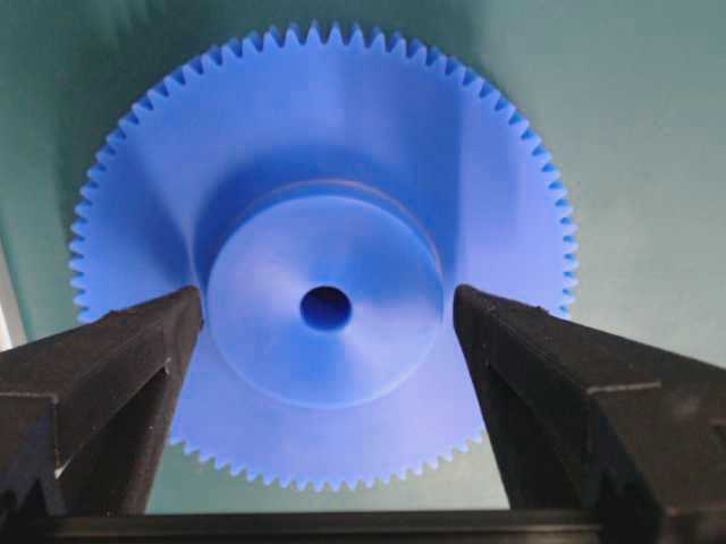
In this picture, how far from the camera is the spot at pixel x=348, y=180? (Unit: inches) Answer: Somewhere near 6.7 in.
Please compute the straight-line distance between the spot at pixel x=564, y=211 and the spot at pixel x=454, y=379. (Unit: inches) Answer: Estimated: 2.1 in.
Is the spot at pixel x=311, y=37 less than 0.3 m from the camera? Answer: yes
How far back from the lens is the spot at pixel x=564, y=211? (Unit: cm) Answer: Roughly 17.6 cm from the viewpoint.
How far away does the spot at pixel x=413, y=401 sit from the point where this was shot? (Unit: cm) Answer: I'd say 19.5 cm.
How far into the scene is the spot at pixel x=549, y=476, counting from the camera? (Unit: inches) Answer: About 5.0 in from the camera.
